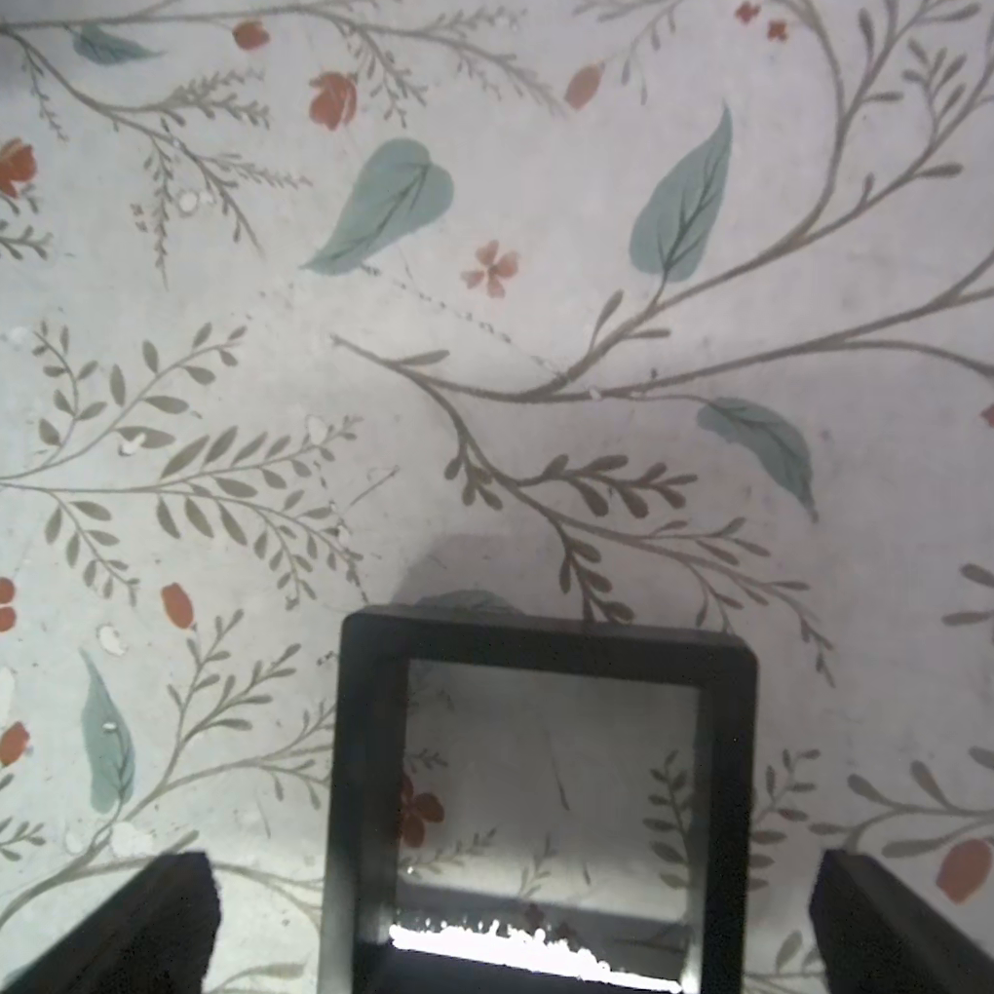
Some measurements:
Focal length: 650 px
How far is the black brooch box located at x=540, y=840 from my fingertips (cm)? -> 3 cm
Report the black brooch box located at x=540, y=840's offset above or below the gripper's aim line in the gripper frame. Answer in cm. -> down: 2 cm
